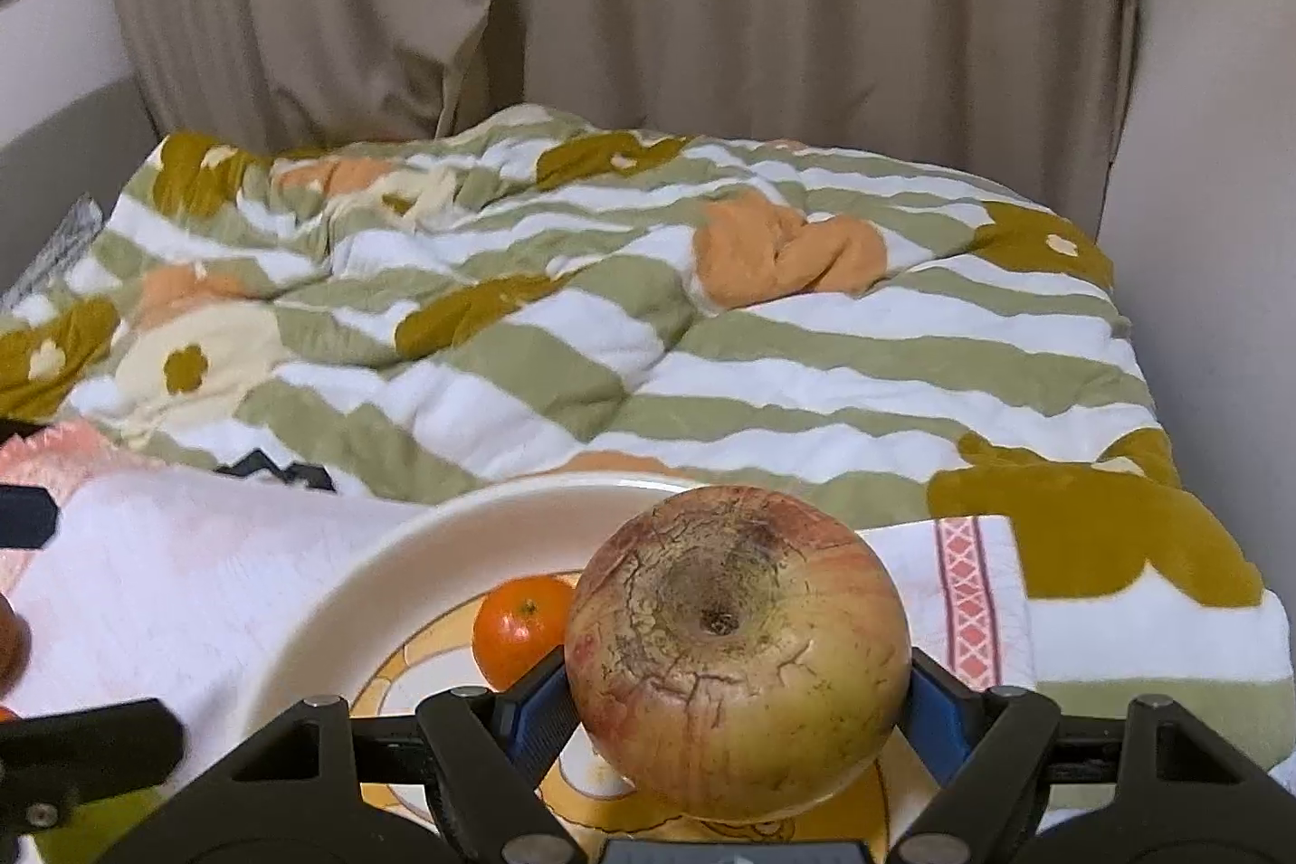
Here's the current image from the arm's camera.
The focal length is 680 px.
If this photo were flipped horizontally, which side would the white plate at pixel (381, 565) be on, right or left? right
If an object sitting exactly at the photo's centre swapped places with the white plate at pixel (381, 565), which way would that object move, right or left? left
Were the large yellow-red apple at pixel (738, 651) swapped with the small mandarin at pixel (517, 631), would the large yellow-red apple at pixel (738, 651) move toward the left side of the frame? yes
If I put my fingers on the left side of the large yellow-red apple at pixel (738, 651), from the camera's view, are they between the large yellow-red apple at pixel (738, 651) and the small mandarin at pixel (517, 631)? yes
